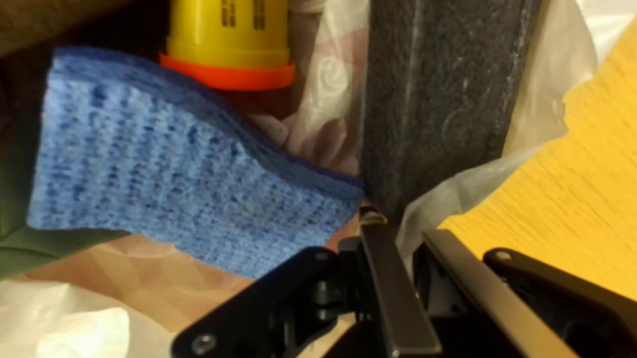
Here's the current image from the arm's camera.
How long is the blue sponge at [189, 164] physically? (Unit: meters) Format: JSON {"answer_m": 0.11}
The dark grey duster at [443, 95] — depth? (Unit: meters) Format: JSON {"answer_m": 0.12}
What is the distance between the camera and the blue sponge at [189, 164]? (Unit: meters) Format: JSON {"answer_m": 0.12}
